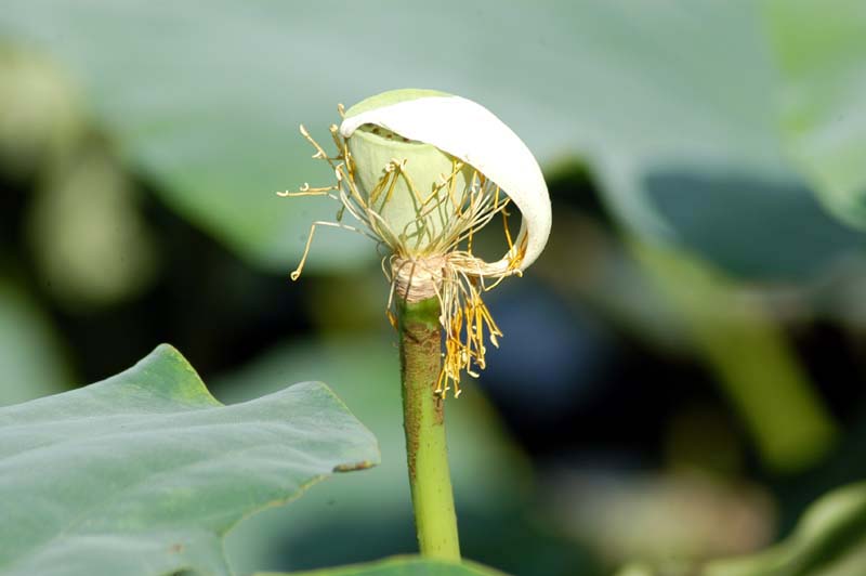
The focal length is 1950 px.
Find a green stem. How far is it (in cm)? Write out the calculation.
Position in the image: (425, 430)
Endpoints: (415, 304), (438, 558)
Size in the image = √((438 − 415)² + (558 − 304)²) = 255 px
Actual size ≈ 6.8 cm
Depth = focal length × actual size ÷ size in the image = 1950 × 6.8 ÷ 255 = 52.0 cm
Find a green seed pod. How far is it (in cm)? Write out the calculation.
Position in the image: (406, 182)
Endpoints: (350, 110), (446, 224)
Size in the image = √((446 − 350)² + (224 − 110)²) = 149 px
Actual size ≈ 3.9 cm
Depth = focal length × actual size ÷ size in the image = 1950 × 3.9 ÷ 149 = 51.0 cm
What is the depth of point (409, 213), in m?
0.520
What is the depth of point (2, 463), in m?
0.526
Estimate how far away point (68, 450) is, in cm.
52.3
